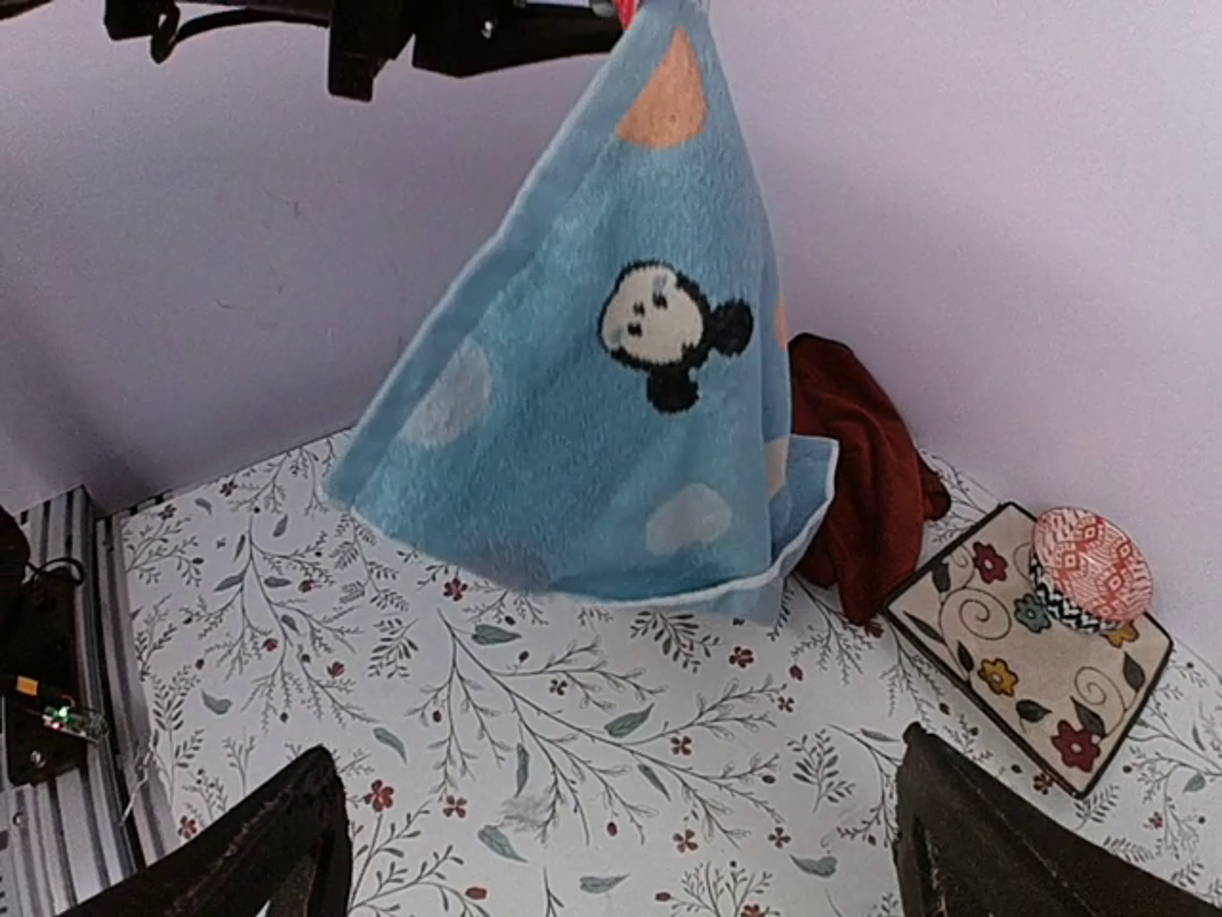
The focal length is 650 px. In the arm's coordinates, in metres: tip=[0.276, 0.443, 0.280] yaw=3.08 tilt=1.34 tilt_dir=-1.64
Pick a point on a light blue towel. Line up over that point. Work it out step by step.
Light blue towel: at (575, 434)
Where the gripper would land: below the image
Gap right in the image ≈ -0.013 m
Gap up in the image ≈ 0.143 m
Image right, in the arm's axes = (cos(yaw), sin(yaw)) = (cos(3.08), sin(3.08)) = (-0.998, 0.062)
Image up, in the arm's axes = (-sin(yaw), cos(yaw)) = (-0.062, -0.998)
Move = gap right · image right + gap up · image up = -0.013 · (-0.998, 0.062) + 0.143 · (-0.062, -0.998) = (0.004, -0.144) m
New position = tip + move = (0.276, 0.443) + (0.004, -0.144) = (0.280, 0.299) m
Distance to move = √(0.004² + (-0.144)²) = 0.144 m
Lined up to begin with (within 0.02 m)? 0.144 ≥ 0.02, so no
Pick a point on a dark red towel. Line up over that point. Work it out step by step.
Dark red towel: at (863, 553)
Where the gripper would land: below the image
Gap right in the image ≈ 0.203 m
Gap up in the image ≈ 0.285 m
Image right, in the arm's axes = (cos(yaw), sin(yaw)) = (cos(3.08), sin(3.08)) = (-0.998, 0.062)
Image up, in the arm's axes = (-sin(yaw), cos(yaw)) = (-0.062, -0.998)
Move = gap right · image right + gap up · image up = 0.203 · (-0.998, 0.062) + 0.285 · (-0.062, -0.998) = (-0.220, -0.272) m
New position = tip + move = (0.276, 0.443) + (-0.220, -0.272) = (0.056, 0.171) m
Distance to move = √((-0.220)² + (-0.272)²) = 0.350 m
Lined up to begin with (within 0.02 m)? 0.350 ≥ 0.02, so no
